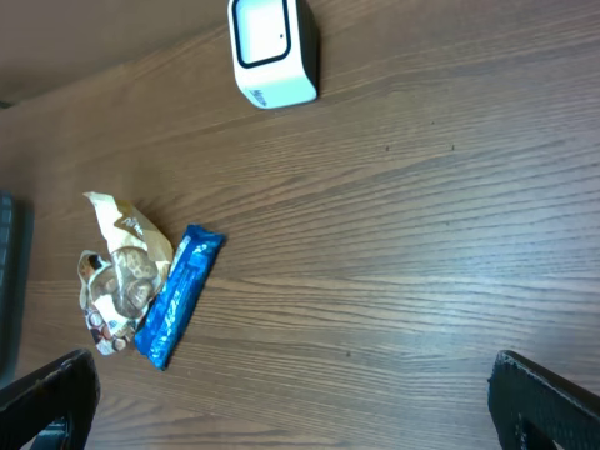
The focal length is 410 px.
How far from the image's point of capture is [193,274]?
500 mm

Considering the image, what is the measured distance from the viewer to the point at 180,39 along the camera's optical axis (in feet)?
2.085

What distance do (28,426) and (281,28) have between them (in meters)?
0.451

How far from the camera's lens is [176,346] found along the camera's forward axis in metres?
0.526

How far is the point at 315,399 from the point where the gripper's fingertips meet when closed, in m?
0.365

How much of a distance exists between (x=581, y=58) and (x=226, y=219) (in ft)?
1.343

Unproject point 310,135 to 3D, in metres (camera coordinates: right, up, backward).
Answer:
(0.013, 0.107, -0.488)

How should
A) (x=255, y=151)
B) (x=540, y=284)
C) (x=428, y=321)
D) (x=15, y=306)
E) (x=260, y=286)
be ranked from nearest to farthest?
(x=540, y=284)
(x=428, y=321)
(x=260, y=286)
(x=255, y=151)
(x=15, y=306)

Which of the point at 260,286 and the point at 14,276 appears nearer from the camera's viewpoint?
the point at 260,286

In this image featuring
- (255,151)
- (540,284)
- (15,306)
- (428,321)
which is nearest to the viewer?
(540,284)

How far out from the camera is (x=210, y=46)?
1.964 ft

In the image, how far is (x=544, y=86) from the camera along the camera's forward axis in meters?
0.377

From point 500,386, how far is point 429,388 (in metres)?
0.317

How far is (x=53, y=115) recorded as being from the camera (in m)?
0.777

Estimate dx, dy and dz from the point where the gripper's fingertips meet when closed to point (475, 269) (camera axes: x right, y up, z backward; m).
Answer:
(0.164, -0.007, -0.282)

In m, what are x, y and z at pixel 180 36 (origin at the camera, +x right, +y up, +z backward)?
(-0.190, 0.299, -0.635)

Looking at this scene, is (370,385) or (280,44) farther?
(280,44)

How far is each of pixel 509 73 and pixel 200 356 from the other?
0.467 meters

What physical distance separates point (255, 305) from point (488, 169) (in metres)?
0.291

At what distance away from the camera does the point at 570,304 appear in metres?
0.339

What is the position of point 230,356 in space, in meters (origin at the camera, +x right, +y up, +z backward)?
(-0.083, -0.158, -0.485)

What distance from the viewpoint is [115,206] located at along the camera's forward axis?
54.3 centimetres

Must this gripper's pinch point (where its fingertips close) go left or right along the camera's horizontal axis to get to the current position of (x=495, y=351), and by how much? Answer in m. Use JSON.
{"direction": "right", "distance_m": 0.174}

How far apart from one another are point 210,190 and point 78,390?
1.554 feet

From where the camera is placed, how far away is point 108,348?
536 millimetres

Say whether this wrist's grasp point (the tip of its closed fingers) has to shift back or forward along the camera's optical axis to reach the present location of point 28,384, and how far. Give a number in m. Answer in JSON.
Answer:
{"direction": "back", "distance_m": 0.022}

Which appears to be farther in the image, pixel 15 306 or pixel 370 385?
pixel 15 306
